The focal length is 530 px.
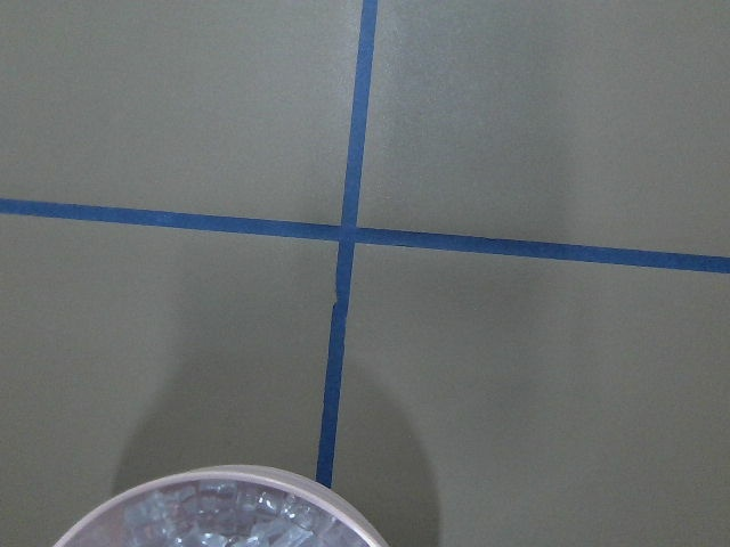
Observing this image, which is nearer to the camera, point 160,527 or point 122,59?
point 160,527

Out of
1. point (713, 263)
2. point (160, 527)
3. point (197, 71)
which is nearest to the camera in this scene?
point (160, 527)

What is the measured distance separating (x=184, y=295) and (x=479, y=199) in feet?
0.655

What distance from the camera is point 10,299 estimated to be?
347 mm

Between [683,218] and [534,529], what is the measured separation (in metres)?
0.214

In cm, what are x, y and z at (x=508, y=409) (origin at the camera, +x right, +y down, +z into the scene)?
(8.8, 8.5, 32.6)

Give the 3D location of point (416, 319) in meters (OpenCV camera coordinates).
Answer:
(0.032, 0.030, 0.333)

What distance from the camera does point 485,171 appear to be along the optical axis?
13.26 inches

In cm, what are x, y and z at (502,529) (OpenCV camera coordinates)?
(8.3, 15.8, 32.2)

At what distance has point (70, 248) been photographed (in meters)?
0.347

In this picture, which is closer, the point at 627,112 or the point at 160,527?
the point at 160,527

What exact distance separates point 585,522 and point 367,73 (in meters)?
0.313

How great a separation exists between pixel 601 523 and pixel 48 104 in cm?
44.7

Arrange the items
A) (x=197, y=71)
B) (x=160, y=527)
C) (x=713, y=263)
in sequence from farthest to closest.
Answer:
(x=197, y=71) > (x=713, y=263) > (x=160, y=527)

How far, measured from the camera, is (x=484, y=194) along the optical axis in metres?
0.336

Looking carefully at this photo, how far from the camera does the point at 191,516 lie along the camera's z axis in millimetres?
279

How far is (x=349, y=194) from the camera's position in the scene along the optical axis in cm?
34.0

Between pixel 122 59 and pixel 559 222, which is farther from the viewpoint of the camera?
pixel 122 59

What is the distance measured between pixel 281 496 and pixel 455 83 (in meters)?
0.268

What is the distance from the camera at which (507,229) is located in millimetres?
334

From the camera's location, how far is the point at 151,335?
340mm

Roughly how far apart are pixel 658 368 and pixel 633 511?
8.8 centimetres

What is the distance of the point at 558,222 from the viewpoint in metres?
0.332
